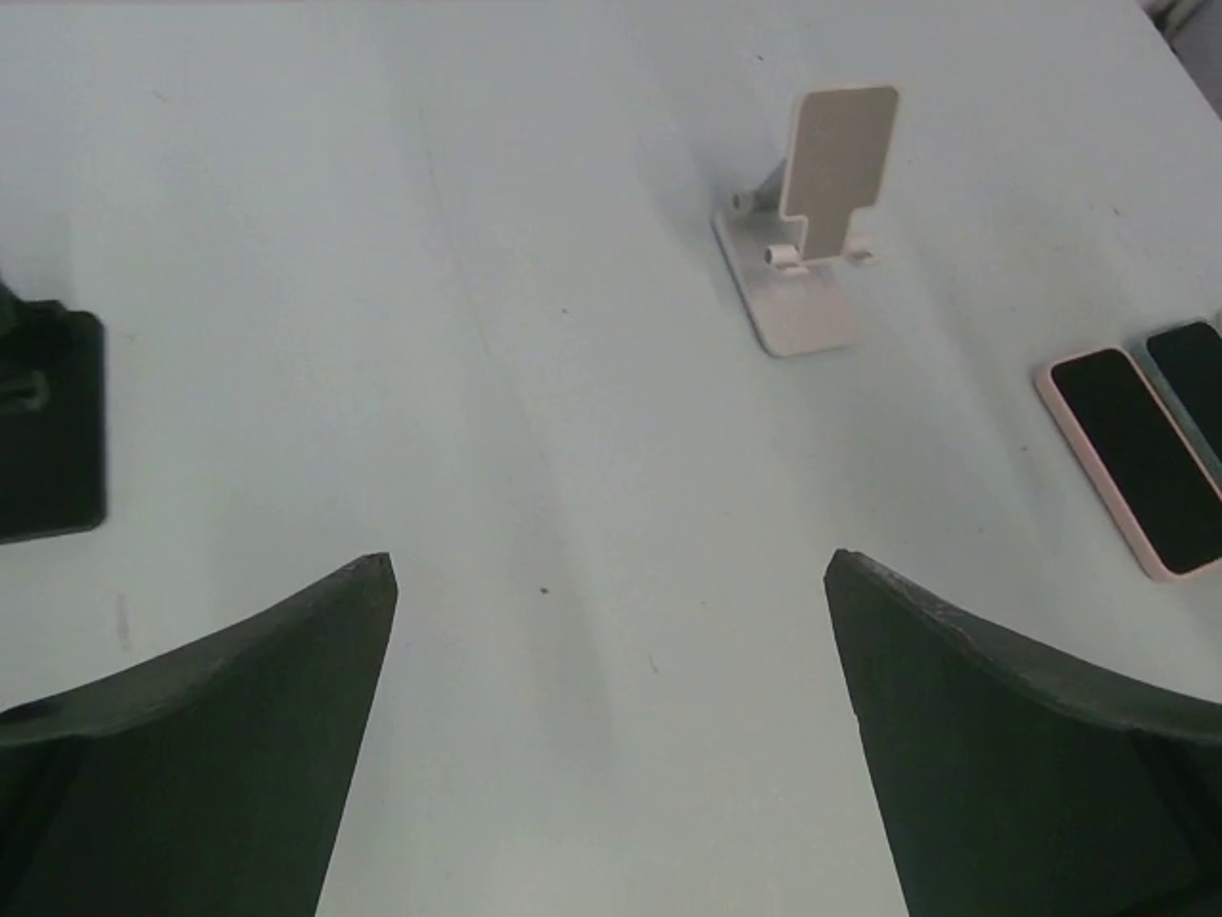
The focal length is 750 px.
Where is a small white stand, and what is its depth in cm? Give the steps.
Pixel: (829, 163)
Edges: (773, 354), (818, 92)
Size in the image = sqrt((818 - 773)^2 + (354 - 92)^2) = 266 px
Actual size ≈ 14.3 cm
Depth = focal length * actual size / size in the image = 750 * 14.3 / 266 = 40.3 cm
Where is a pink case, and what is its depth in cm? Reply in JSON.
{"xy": [1045, 386], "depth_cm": 47.6}
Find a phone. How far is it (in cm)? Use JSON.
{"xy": [1159, 495], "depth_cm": 46.0}
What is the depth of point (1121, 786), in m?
0.062
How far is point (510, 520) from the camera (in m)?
0.379
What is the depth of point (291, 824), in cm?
10.3
